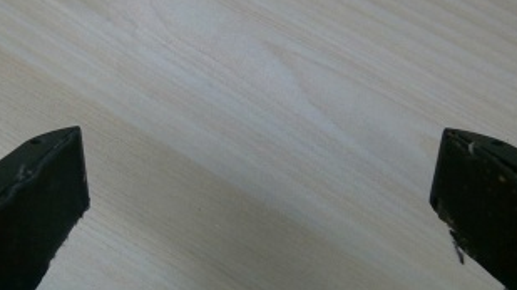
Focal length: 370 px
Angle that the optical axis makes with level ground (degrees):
76
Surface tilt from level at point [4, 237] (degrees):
82
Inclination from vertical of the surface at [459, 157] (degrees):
7
